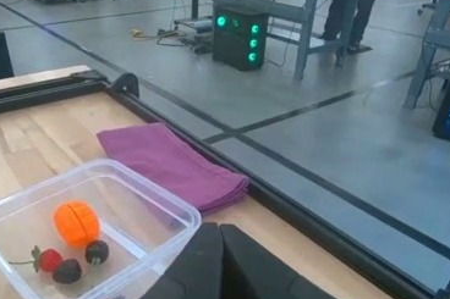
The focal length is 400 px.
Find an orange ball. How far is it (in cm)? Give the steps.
Pixel: (77, 223)
Endpoints: (66, 202), (87, 245)
Apparent size = sqrt((87 - 66)^2 + (245 - 202)^2) = 48 px
Real size: about 5.1 cm
Distance = focal length * real size / apparent size = 400 * 5.1 / 48 = 42.5 cm
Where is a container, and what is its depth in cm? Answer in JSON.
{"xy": [151, 222], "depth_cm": 45.6}
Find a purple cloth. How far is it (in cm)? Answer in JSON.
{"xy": [144, 145], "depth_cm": 60.0}
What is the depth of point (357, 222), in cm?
182.7
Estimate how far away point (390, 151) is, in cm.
238.4
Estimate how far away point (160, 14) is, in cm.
510.2
